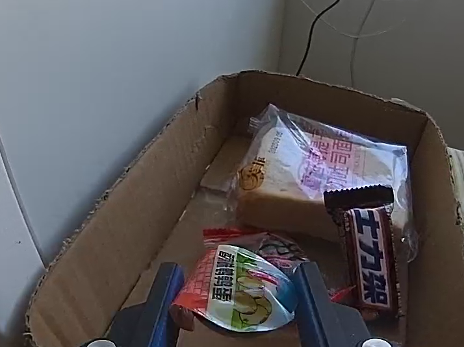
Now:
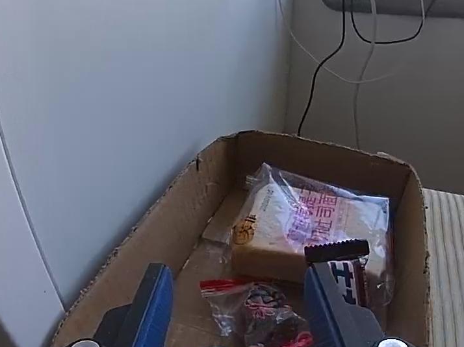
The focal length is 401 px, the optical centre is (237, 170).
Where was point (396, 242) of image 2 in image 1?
[416, 194]
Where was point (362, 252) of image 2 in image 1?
[387, 200]
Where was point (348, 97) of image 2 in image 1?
[345, 52]
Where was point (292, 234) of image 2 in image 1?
[306, 180]
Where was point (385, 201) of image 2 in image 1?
[401, 149]
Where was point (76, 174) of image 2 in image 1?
[62, 97]
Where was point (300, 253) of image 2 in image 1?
[317, 200]
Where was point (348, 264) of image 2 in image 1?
[373, 212]
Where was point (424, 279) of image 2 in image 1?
[458, 230]
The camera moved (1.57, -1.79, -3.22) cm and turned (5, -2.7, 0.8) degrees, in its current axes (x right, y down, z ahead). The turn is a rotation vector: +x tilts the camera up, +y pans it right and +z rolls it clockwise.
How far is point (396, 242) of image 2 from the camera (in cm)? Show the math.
In image 1: (416, 194)
Lens distortion: too large to triangulate
Estimated depth ~ 29.4 cm
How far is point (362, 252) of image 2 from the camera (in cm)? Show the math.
In image 1: (387, 200)
Lens distortion: too large to triangulate
Estimated depth ~ 23.8 cm
